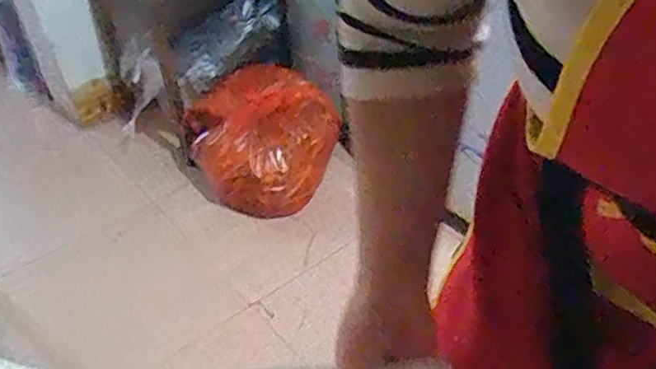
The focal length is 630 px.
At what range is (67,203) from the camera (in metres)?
1.887

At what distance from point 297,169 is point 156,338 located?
568 millimetres

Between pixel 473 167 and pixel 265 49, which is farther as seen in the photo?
pixel 265 49

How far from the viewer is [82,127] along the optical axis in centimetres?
216.1

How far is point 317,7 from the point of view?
1818mm

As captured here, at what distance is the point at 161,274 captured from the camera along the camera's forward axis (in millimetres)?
1526

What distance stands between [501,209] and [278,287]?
3.545 feet

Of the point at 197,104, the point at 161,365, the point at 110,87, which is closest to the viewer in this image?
the point at 161,365

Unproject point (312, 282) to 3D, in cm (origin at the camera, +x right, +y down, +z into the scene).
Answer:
(-3.7, 23.8, 152.6)

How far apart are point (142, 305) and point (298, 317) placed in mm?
361

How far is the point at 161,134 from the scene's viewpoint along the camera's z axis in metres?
1.973

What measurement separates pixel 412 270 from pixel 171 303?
109.0 centimetres

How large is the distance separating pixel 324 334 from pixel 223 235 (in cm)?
40.3

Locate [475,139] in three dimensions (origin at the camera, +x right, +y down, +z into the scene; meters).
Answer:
(0.113, -0.035, 0.482)

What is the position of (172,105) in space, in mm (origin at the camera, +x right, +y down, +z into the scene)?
(-464, -235, 1867)

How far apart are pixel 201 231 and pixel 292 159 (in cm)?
31.0

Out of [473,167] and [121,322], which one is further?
[121,322]

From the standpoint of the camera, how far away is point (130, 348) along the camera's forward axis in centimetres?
135.1

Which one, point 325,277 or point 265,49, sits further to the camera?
point 265,49

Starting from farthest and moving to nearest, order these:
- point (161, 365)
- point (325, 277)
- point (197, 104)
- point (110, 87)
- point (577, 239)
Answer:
point (110, 87), point (197, 104), point (325, 277), point (161, 365), point (577, 239)

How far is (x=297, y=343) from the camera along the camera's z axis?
1.417 metres

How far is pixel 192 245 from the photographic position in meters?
1.620

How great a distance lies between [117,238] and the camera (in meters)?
1.618
